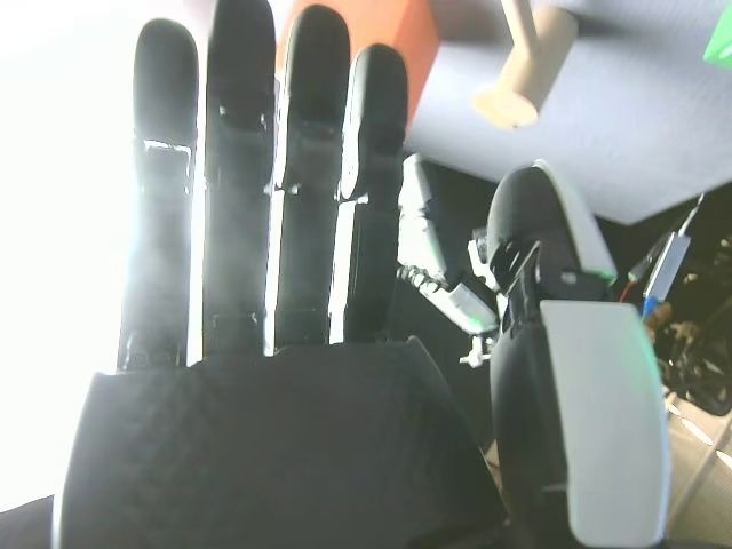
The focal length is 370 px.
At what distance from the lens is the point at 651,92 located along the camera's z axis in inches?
11.08

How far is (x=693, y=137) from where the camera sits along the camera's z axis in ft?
1.041

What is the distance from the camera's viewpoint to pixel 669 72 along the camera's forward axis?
25.3cm

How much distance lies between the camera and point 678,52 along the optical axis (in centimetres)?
23.0

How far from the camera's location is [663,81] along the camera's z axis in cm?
26.4

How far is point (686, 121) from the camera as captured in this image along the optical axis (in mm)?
300

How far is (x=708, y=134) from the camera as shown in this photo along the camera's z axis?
0.996ft
